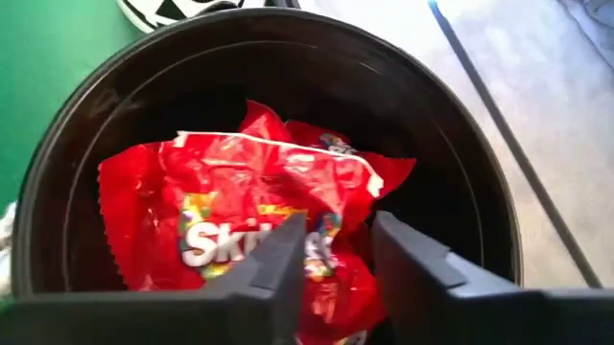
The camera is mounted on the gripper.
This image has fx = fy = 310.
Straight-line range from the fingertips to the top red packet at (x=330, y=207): 0.8 cm.
